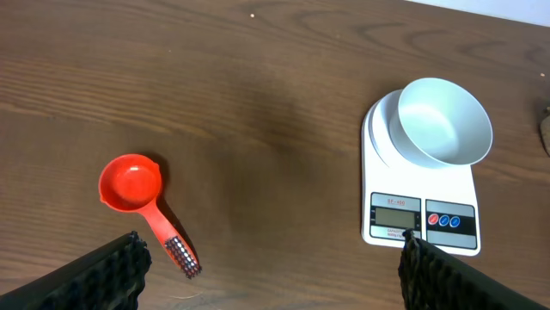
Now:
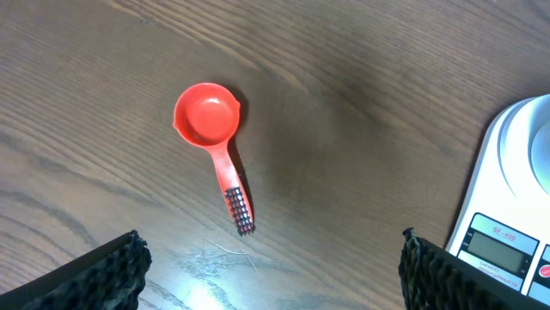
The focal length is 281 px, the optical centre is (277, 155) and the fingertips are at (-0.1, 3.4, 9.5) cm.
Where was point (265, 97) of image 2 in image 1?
[181, 153]
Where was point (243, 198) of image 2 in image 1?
[183, 244]
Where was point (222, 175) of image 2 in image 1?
[158, 230]
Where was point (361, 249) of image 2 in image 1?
[298, 254]
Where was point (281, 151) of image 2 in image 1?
[207, 194]
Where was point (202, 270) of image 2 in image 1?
out of view
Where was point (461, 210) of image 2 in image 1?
[363, 195]
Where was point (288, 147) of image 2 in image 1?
[212, 189]
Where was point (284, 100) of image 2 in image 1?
[198, 151]
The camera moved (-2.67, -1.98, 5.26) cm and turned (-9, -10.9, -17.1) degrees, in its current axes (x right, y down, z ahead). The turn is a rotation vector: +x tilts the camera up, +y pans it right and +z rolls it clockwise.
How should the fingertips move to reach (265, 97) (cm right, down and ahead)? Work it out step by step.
In image 1: (181, 153)
Lens distortion: small, but the parallax is too slight for a reliable depth
Depth ≈ 31.4 cm
Right of the camera = (x − centre x) × depth / focal length = (265 − 277) × 31.4 / 281 = -1.3 cm
Down from the camera = (y − centre y) × depth / focal length = (97 − 155) × 31.4 / 281 = -6.5 cm
From the fingertips = (right, down, depth) − fingertips = (-1.3, -6.5, 31.4) − (-0.1, 3.4, 9.5) = (-1.2, -9.9, 21.9) cm
Between the fingers? no
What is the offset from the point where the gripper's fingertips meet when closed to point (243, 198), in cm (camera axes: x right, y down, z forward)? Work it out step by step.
In image 1: (183, 244)
Lens distortion: small
With the camera's turn undone = (183, 244) rotated by (9, 10.9, 17.1) degrees = (227, 174)
Parallax in y = 174 − 198 = -24 px
Pixels from centre = 174 − 155 = 19 px
Depth = (focal length × move down − pixels from centre × move ahead) / parallax = (281 × (-1.98) − 19 × 5.26) / (-24) = (-556.38 − 99.94) / (-24) = -656.32 / (-24) = 27.3 cm
Right of the camera = (x − centre x) × depth / focal length = (243 − 277) × 27.3 / 281 = -3.3 cm
Down from the camera = (y − centre y) × depth / focal length = (198 − 155) × 27.3 / 281 = 4.2 cm
From the fingertips = (right, down, depth) − fingertips = (-3.3, 4.2, 27.3) − (-0.1, 3.4, 9.5) = (-3.2, 0.8, 17.8) cm
Between the fingers? no
